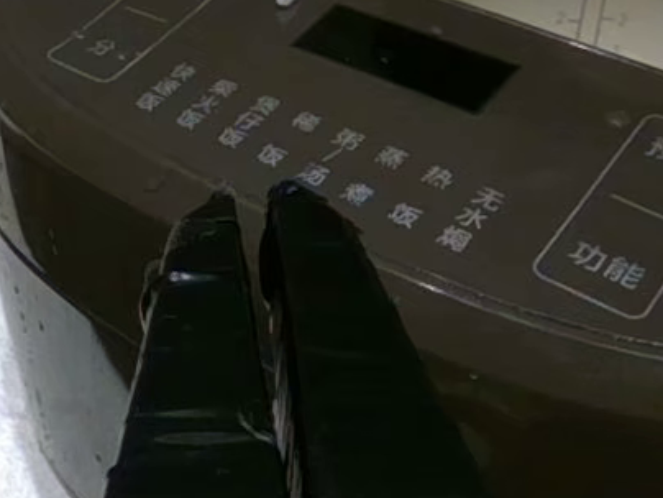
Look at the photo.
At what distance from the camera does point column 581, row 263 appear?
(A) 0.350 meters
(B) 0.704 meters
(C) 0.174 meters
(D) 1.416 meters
(C)
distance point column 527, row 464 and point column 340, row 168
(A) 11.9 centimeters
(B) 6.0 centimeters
(B)
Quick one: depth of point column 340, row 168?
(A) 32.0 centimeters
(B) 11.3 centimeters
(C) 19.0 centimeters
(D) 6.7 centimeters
(C)
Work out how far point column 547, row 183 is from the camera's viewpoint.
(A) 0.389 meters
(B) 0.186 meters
(B)
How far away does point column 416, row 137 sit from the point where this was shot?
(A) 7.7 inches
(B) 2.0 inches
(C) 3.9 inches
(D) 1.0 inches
(A)
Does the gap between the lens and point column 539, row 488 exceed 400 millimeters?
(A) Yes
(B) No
(B)
